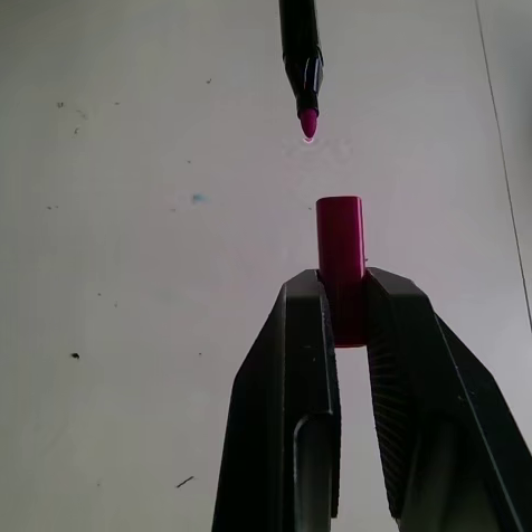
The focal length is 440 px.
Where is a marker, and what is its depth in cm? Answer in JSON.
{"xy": [310, 54], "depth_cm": 11.7}
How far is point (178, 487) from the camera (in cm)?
14.3
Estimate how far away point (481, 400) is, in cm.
6.3
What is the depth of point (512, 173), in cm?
29.7
